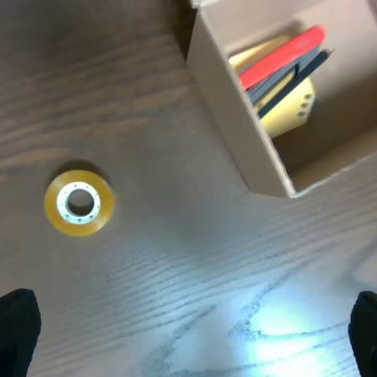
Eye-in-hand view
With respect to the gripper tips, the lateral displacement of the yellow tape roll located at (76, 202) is 4 in left.
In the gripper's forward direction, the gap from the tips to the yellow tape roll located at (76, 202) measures 8 in.
